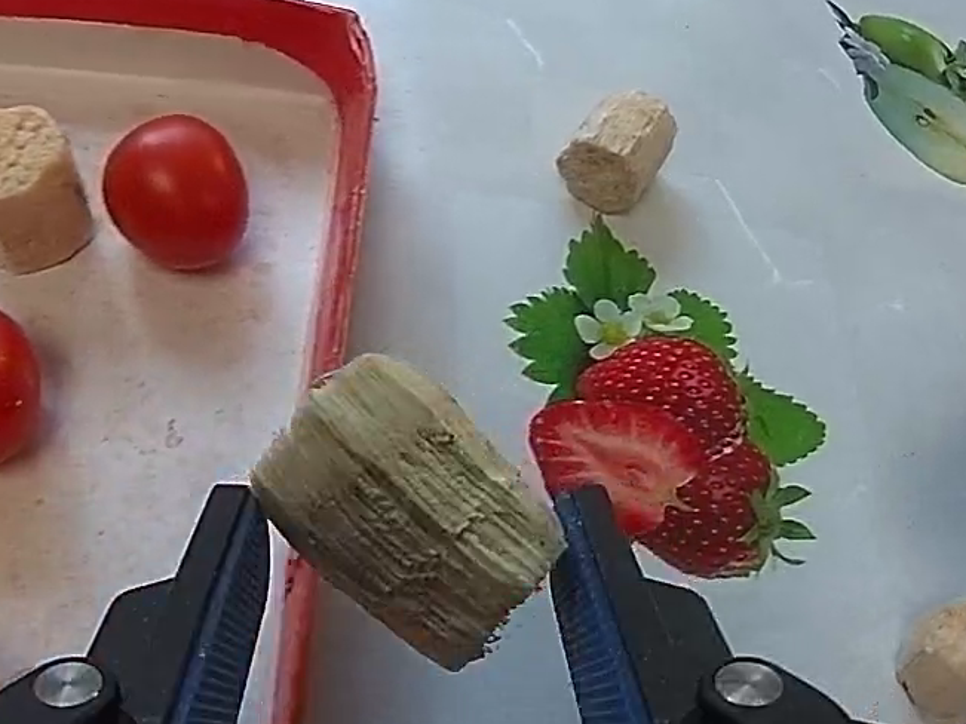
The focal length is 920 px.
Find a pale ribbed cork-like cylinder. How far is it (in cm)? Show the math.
Pixel: (404, 530)
Edges: (298, 398), (512, 612)
Size in the image = sqrt((512 - 298)^2 + (612 - 398)^2) = 303 px
Physical size ≈ 3.7 cm
Depth = focal length * physical size / size in the image = 920 * 3.7 / 303 = 11.2 cm
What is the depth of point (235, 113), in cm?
23.4
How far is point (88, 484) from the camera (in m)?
0.171
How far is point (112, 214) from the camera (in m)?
0.189
